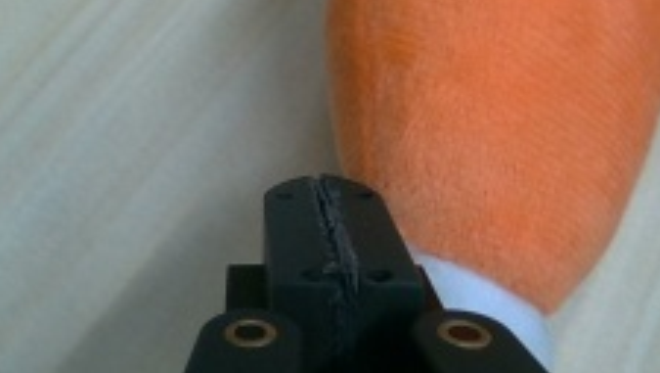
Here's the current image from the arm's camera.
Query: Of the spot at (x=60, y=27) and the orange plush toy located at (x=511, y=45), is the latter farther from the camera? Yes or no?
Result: No.
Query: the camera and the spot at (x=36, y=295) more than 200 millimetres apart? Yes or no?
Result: No.
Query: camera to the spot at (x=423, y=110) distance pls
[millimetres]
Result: 103 millimetres.
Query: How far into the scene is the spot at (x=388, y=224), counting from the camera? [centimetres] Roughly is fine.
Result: 9 centimetres.
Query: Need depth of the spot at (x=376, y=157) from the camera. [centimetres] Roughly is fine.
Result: 10 centimetres.
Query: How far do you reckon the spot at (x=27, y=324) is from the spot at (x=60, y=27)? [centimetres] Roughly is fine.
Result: 7 centimetres.
